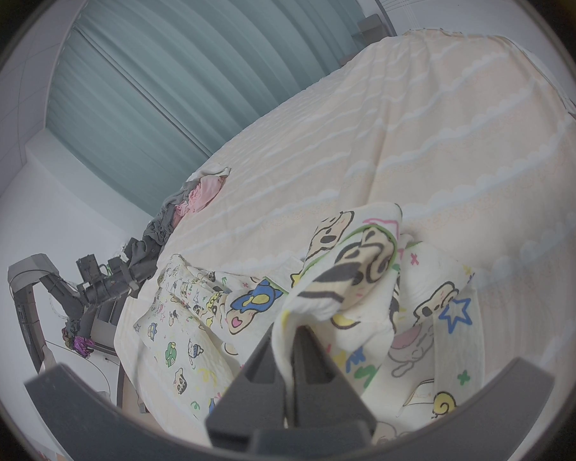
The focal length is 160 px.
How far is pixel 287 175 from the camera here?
296 millimetres

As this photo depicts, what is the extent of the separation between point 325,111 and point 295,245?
37.6 centimetres

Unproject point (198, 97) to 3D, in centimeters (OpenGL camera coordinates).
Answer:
(-72.3, 109.4, -101.9)

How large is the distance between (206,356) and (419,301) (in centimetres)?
20.5

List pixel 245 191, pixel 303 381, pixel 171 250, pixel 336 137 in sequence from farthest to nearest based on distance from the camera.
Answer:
pixel 171 250 > pixel 245 191 > pixel 336 137 > pixel 303 381

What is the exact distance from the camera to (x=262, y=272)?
203 millimetres

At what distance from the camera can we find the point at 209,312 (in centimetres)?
18.4

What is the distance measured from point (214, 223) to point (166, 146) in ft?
5.359

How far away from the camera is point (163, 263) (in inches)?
19.66

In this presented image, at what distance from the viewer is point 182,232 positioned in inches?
20.69

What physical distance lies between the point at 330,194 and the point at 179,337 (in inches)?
12.58

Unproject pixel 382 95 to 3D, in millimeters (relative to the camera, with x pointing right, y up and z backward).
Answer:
(177, 250, -228)

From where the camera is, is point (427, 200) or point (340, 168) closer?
point (427, 200)

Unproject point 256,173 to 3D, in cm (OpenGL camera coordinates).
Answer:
(-7.8, 14.2, -39.3)

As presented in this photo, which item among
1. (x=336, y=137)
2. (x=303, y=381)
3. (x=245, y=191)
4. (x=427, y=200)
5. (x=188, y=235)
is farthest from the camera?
(x=188, y=235)

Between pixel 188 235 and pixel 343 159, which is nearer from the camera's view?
pixel 343 159

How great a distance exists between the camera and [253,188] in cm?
35.3

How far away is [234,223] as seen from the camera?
1.031ft

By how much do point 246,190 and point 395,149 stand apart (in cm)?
30.4

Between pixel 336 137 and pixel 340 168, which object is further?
pixel 336 137

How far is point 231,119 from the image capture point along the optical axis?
1.200m

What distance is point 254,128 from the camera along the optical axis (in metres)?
0.812

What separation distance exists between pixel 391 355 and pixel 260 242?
0.655ft
